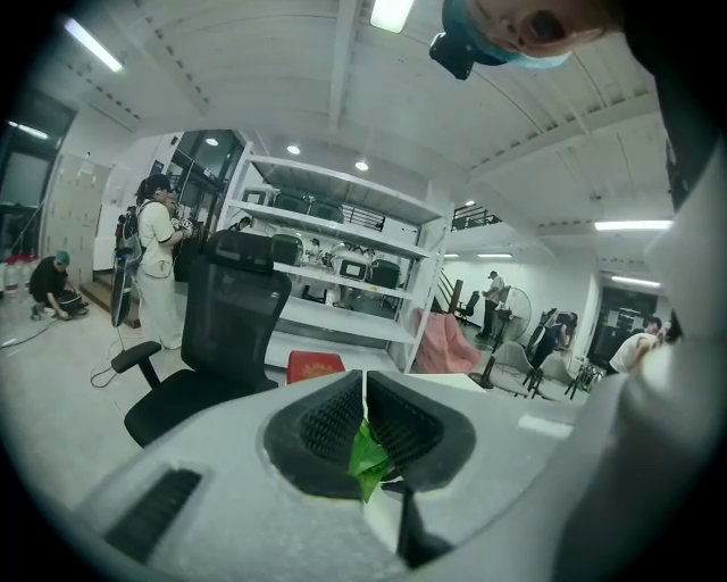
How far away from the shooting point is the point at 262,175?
1403 mm

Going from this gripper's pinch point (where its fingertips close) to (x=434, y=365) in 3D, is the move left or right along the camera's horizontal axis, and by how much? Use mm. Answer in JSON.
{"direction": "right", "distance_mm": 723}

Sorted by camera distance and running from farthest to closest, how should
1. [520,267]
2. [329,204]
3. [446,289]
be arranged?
[446,289] > [520,267] > [329,204]

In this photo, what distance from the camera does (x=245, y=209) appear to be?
118.9 cm

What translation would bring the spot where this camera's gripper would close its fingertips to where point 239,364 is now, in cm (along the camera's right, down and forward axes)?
(-58.0, 30.4, 53.4)

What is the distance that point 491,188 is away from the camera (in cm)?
216.3

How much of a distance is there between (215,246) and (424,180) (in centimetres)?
281.3

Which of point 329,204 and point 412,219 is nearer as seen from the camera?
point 329,204

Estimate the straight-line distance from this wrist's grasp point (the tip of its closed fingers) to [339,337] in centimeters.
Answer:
218.0

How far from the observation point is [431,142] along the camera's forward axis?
173.2 cm

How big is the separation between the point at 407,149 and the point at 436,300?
4372mm

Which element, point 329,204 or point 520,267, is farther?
point 520,267

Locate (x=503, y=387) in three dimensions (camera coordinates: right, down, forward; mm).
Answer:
(1347, 976, 1244)

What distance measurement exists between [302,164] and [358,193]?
582 mm

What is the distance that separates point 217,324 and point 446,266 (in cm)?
672.3

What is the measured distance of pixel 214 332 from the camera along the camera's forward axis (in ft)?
2.04

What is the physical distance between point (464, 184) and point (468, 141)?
65.5cm

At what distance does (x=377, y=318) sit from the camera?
80.63 inches

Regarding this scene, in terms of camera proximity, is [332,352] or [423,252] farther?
[332,352]

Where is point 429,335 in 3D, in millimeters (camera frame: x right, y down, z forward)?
(720, 545, 1774)

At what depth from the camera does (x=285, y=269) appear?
1314 mm

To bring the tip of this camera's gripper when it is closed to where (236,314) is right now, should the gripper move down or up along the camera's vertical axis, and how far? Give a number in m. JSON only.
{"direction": "down", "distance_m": 0.072}

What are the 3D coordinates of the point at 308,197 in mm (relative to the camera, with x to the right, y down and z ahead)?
(-495, -790, 1385)

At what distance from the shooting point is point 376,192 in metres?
1.44

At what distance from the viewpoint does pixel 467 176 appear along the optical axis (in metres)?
2.04

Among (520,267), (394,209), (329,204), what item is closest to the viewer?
(329,204)

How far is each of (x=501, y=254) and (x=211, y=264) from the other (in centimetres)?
572.1
